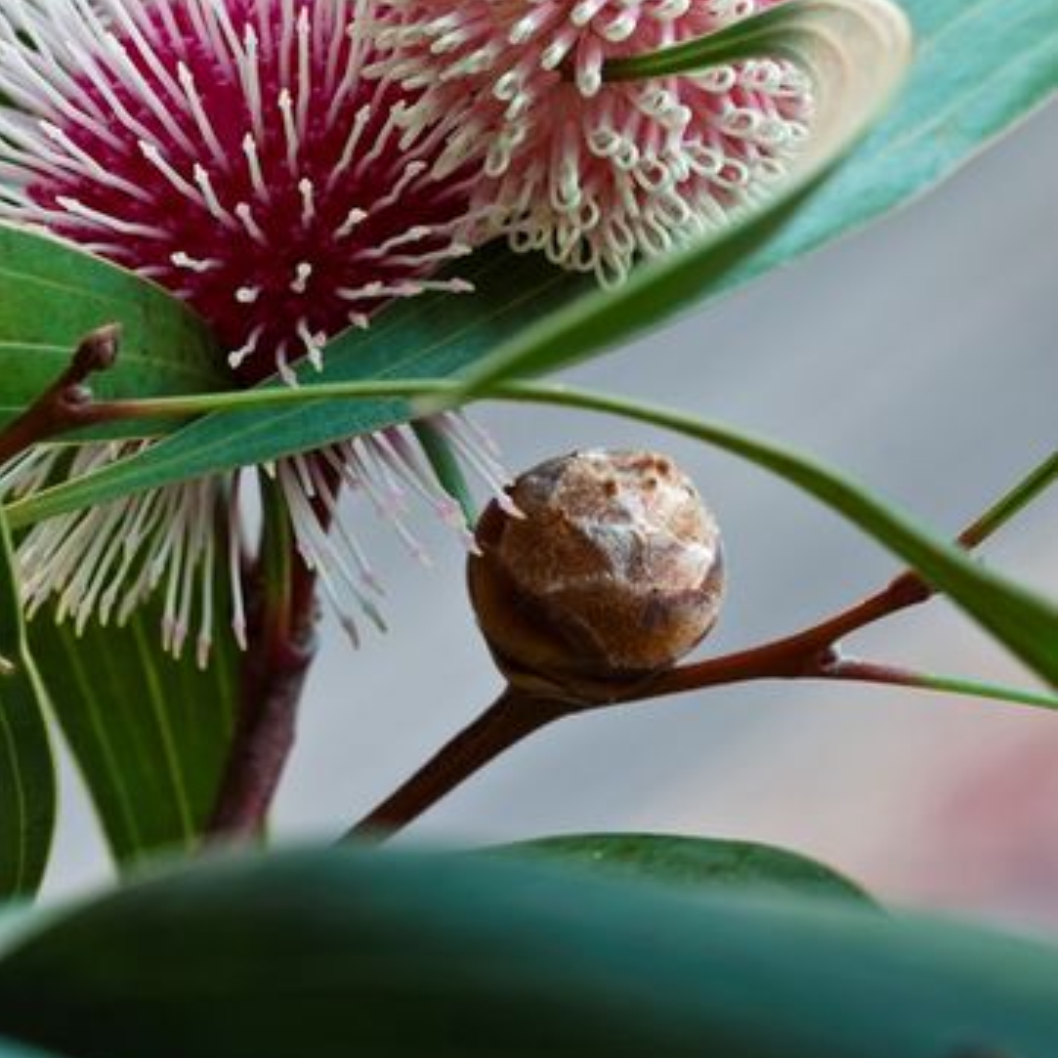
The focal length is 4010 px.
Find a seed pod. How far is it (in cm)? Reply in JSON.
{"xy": [596, 570], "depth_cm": 31.7}
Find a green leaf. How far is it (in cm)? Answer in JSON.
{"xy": [523, 291], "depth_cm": 31.4}
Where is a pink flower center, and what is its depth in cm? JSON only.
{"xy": [247, 177], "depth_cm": 31.2}
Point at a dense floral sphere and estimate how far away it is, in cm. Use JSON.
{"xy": [194, 165], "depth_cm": 31.1}
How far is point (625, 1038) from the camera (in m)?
0.206
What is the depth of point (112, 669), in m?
0.372
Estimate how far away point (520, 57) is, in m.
0.296
